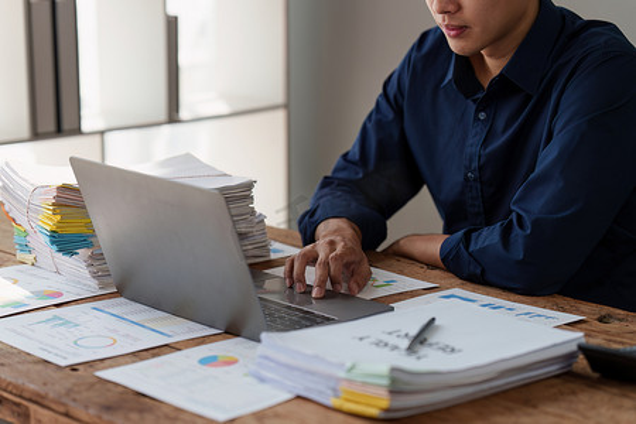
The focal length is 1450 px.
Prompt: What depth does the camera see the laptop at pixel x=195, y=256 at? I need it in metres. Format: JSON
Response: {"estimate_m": 1.70}

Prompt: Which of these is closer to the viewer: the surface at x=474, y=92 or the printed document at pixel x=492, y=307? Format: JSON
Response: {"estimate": "printed document at pixel x=492, y=307"}

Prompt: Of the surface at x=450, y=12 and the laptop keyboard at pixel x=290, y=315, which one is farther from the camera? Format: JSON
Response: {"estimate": "surface at x=450, y=12"}

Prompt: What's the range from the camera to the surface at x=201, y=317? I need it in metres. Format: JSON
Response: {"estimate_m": 1.76}

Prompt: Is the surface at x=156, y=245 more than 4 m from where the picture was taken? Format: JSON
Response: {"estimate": false}

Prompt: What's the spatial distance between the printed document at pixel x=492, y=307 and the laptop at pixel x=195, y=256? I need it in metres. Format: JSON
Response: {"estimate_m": 0.41}

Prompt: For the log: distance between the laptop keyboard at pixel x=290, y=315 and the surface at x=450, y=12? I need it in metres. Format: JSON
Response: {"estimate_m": 0.59}

